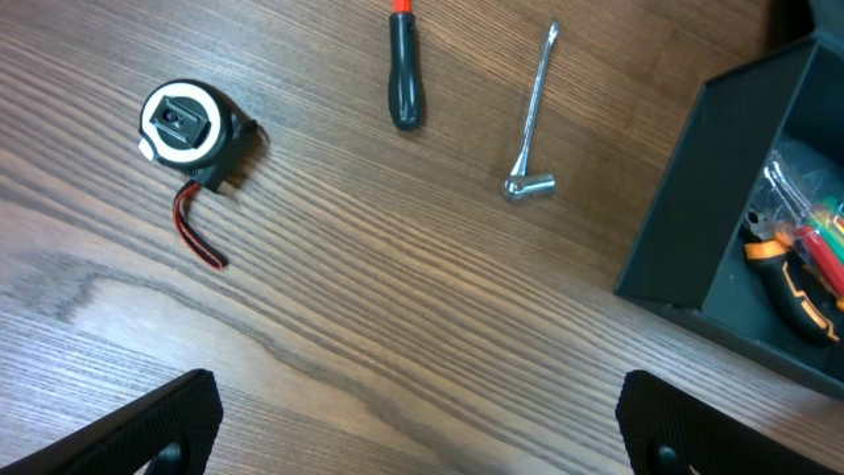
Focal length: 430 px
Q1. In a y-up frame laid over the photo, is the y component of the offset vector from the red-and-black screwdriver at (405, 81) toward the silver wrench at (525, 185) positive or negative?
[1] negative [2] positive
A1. [1] negative

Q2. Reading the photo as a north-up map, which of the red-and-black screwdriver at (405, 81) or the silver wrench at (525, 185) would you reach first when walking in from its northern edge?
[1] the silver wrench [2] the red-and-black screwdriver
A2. [2] the red-and-black screwdriver

